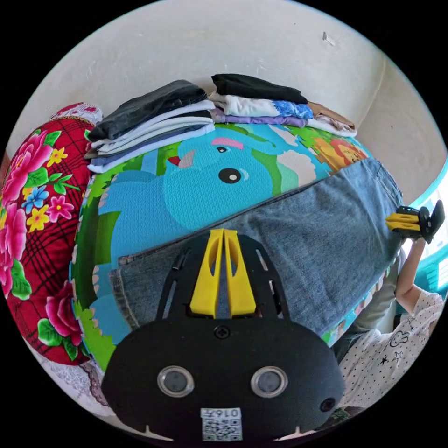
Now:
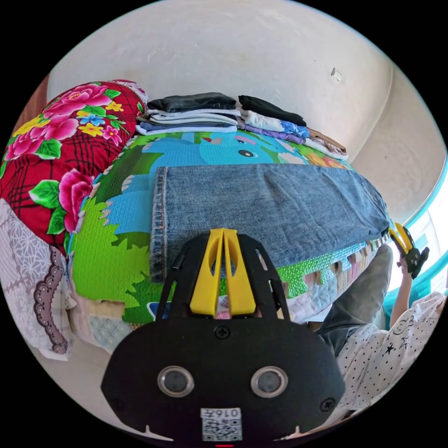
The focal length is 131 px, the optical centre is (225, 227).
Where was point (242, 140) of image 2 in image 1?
[223, 145]
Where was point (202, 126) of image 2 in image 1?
[166, 137]
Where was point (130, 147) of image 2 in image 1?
[88, 204]
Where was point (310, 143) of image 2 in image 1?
[314, 124]
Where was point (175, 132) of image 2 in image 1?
[134, 157]
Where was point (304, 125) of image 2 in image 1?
[304, 103]
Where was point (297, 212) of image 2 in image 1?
[301, 290]
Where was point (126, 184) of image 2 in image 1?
[96, 282]
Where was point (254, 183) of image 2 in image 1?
hidden
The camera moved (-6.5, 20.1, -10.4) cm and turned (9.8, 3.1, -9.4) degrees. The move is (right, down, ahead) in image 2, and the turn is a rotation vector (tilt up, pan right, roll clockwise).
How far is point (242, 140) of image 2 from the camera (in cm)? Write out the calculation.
Match in image 1: (223, 145)
Lens distortion: too large to triangulate
Depth by eye: about 51.6 cm
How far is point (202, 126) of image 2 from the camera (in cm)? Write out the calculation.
Match in image 1: (166, 137)
Lens distortion: too large to triangulate
Depth by eye: about 49.6 cm
